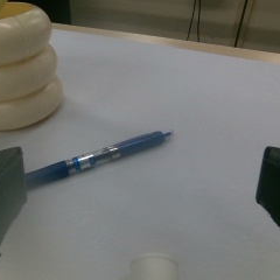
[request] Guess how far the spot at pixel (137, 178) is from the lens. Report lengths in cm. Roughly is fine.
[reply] 19
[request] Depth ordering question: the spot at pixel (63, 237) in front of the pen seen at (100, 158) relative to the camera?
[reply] yes
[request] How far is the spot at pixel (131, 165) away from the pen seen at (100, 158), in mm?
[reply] 25
